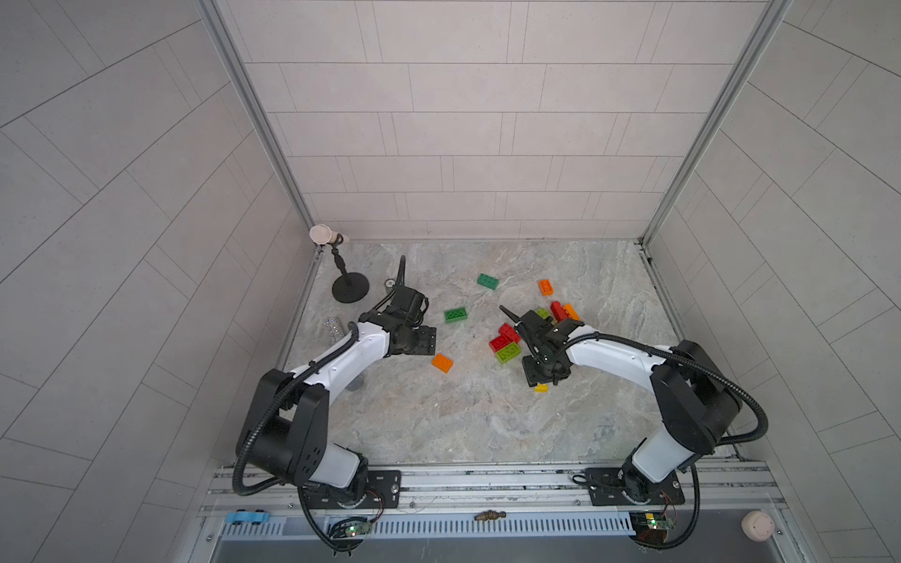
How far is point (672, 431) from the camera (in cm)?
51.6
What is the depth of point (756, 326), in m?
0.801
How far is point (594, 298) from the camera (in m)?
1.062
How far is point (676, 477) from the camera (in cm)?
74.7
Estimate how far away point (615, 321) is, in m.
1.008
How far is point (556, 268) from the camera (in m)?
1.144
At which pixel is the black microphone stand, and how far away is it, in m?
(348, 288), 1.057 m
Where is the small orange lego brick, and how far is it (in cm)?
(546, 289), 105.8 cm
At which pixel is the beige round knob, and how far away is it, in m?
(757, 525), 0.673 m
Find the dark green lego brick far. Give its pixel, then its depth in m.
(484, 280), 1.082 m
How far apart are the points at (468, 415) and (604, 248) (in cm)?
73.0
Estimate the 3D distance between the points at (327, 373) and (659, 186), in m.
1.063
